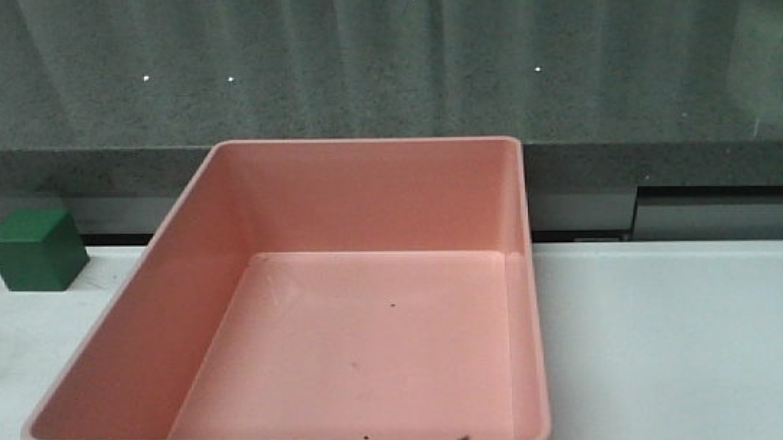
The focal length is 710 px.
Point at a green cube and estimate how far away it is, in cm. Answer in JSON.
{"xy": [36, 251], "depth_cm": 56.1}
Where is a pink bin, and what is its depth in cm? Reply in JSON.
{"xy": [325, 319], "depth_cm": 53.8}
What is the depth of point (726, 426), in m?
0.445
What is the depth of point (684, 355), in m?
0.497
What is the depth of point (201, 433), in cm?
45.1
